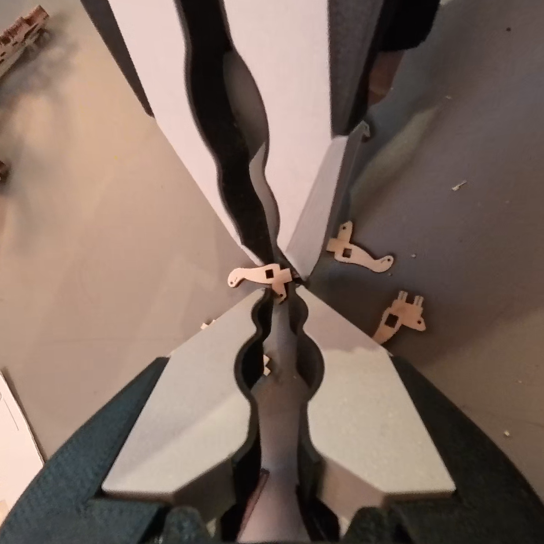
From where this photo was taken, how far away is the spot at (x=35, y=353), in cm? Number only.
17.9
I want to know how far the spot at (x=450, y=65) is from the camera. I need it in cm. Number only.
15.7
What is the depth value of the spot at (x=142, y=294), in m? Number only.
0.171
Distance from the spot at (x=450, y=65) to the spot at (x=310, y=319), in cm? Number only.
12.4
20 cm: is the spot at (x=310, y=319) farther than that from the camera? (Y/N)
N
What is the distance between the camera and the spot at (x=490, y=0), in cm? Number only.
15.9
